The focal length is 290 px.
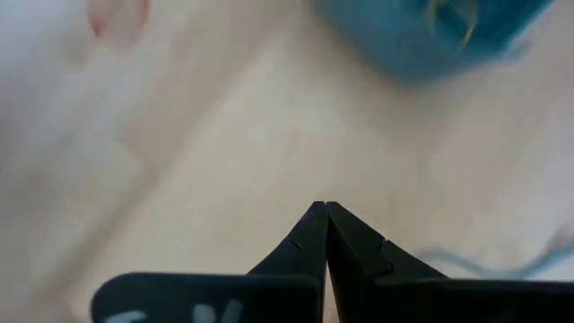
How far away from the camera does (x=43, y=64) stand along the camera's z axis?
20.1cm

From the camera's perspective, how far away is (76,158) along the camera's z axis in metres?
0.197

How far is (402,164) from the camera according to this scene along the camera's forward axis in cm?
19.8

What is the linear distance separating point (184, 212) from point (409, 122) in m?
0.165

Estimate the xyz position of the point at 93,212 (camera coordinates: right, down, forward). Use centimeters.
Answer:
(-13.2, 3.2, 19.4)

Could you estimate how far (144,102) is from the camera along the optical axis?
20.0 centimetres

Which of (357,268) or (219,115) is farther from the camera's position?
(219,115)

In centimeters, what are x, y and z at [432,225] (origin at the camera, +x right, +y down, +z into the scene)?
(9.7, 4.1, 19.5)

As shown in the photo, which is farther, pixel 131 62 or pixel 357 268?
pixel 131 62

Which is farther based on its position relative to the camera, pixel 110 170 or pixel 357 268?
pixel 110 170

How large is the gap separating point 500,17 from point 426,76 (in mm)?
64

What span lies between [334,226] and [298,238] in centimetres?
1.5

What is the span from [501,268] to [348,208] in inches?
4.36

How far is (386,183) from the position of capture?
0.647 ft

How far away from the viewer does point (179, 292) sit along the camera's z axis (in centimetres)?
3.5

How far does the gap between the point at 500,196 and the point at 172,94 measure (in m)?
0.236

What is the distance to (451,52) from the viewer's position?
7.89 inches

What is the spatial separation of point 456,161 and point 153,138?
0.208 m

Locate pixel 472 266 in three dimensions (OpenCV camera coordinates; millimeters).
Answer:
(122, 68, 193)

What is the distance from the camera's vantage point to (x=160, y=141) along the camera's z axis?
0.198 m

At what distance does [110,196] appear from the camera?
0.639 feet
